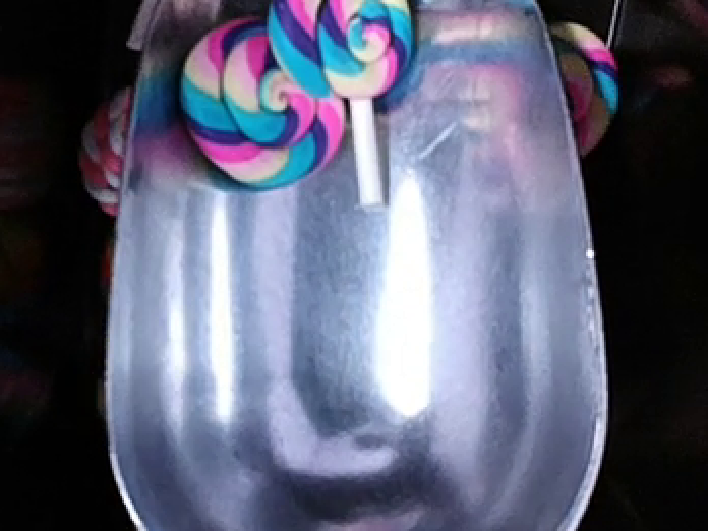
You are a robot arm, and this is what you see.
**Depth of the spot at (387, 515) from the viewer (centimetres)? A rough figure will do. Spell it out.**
eight centimetres

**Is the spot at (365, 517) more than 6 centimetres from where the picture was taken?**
yes

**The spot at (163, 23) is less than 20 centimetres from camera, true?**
yes

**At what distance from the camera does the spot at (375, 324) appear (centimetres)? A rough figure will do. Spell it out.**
nine centimetres

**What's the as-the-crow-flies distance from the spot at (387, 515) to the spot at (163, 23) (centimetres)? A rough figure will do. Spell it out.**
seven centimetres

